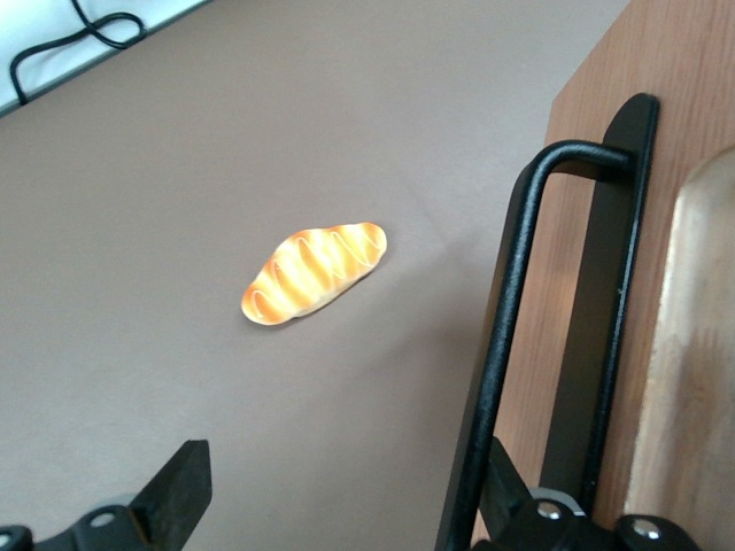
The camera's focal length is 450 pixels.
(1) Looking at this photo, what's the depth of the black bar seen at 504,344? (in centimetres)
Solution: 12.6 centimetres.
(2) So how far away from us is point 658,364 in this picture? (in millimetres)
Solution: 117 millimetres.
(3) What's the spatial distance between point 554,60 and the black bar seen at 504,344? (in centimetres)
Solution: 39.4 centimetres.
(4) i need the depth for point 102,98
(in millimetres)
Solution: 411 millimetres.
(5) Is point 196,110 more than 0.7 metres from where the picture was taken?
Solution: No.
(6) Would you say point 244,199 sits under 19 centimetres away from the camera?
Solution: No.
